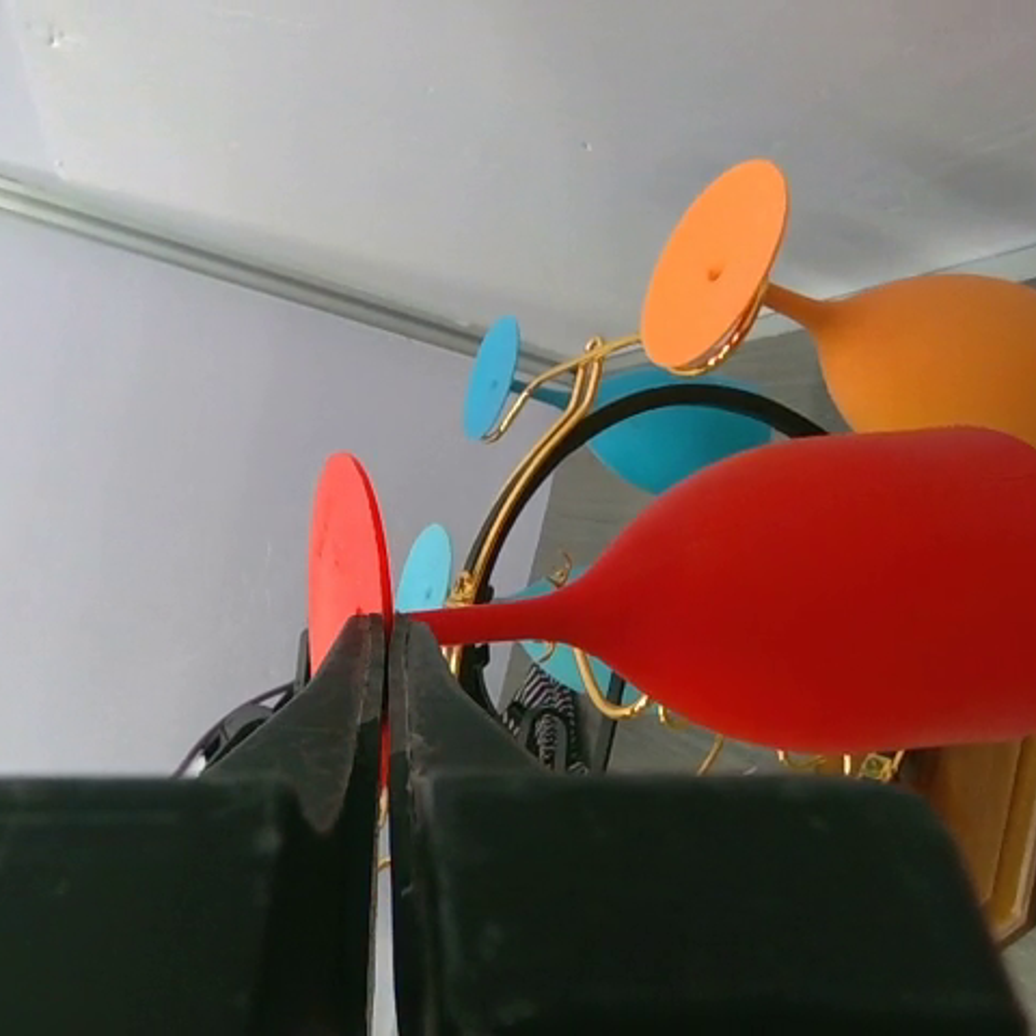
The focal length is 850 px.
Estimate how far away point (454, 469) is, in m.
1.03
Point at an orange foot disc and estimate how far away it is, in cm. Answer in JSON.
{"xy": [717, 260], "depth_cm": 29.1}
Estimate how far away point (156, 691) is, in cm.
95.9
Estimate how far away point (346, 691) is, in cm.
10.3
